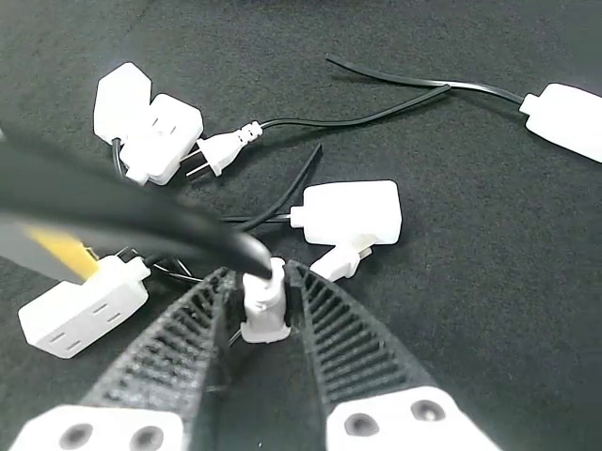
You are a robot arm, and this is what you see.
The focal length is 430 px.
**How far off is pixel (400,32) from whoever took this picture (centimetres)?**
30.9 centimetres

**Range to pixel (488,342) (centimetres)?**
19.5 centimetres

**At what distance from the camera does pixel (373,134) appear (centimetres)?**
26.2 centimetres

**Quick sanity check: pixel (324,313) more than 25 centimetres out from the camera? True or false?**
false

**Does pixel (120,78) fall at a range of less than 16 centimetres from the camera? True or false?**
false

